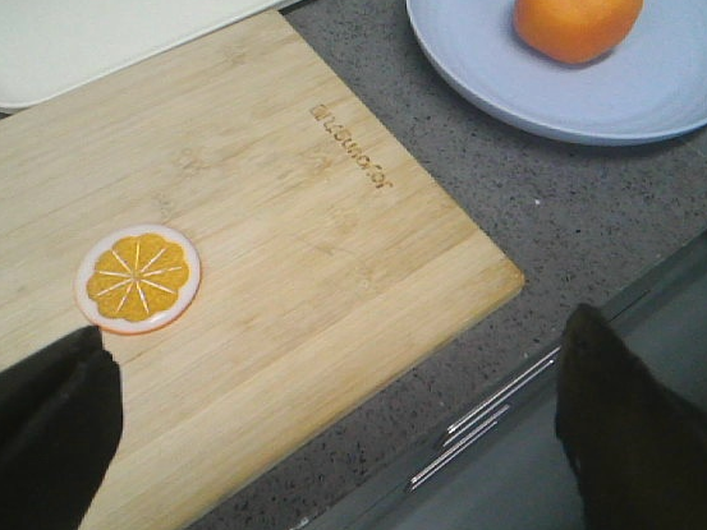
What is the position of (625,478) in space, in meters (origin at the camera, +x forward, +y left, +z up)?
(0.087, -0.037, -0.029)

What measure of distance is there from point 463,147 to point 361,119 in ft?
0.211

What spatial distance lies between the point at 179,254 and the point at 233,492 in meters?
0.113

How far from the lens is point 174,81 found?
0.364 meters

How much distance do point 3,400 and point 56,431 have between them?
0.010 m

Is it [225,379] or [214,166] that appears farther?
[214,166]

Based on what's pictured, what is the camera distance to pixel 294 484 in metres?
0.276

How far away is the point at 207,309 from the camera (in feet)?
0.973

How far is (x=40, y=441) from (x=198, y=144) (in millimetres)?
280

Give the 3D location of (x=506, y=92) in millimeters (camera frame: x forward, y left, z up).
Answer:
(389, -96, 108)

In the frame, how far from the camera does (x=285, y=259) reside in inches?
12.27

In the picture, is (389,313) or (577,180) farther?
(577,180)

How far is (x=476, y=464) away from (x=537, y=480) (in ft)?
0.341

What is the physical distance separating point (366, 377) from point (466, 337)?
0.058 m

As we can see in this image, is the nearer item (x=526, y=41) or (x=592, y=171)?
(x=592, y=171)

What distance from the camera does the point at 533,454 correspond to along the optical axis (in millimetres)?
1075

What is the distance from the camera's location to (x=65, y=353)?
90mm

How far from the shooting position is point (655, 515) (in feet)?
0.264

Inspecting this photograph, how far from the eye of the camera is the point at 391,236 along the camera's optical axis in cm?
32.0

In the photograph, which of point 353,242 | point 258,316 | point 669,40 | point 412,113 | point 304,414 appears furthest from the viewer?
point 669,40

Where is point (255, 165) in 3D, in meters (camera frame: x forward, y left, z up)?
(0.338, 0.053, 0.054)

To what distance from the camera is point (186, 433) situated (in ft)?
0.885

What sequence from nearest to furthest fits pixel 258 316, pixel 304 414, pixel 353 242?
pixel 304 414, pixel 258 316, pixel 353 242
